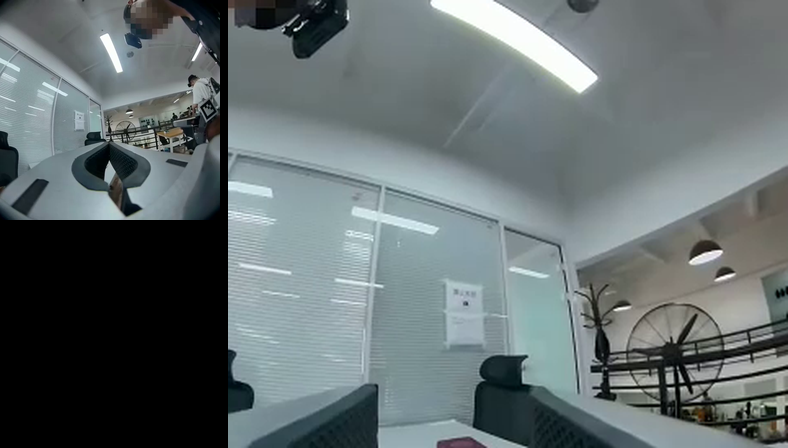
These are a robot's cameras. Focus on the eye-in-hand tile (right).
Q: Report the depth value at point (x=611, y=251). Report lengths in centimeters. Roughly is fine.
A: 259 centimeters
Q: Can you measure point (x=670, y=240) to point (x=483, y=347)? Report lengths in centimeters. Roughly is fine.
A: 414 centimeters
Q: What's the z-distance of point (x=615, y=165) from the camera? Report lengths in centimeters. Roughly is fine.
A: 279 centimeters
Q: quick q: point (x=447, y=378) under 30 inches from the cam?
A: no
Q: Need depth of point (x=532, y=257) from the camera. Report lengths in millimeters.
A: 2467 millimeters
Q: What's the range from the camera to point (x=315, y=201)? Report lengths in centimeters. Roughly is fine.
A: 131 centimeters
